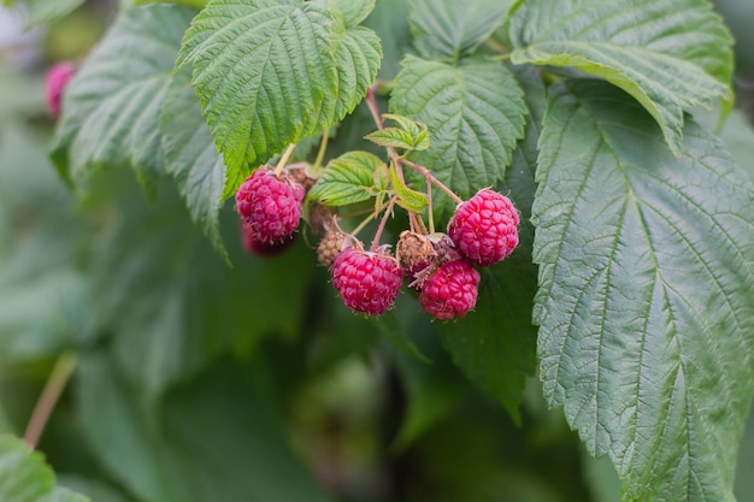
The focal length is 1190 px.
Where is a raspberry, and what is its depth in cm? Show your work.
Location: (484, 228)
Endpoints: (476, 264), (495, 192)
Size in the image = √((495 - 476)² + (264 - 192)²) = 74 px
True size ≈ 1.9 cm
Distance = focal length × true size / size in the image = 1190 × 1.9 / 74 = 30.6 cm
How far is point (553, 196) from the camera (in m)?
0.32
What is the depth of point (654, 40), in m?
0.35
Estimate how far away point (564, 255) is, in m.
0.31
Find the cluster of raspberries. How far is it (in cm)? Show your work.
Location: (381, 267)
Endpoints: (241, 219), (504, 258)
Size in the image = √((504 - 241)² + (258 - 219)²) = 266 px
True size ≈ 6.9 cm
Distance = focal length × true size / size in the image = 1190 × 6.9 / 266 = 30.9 cm
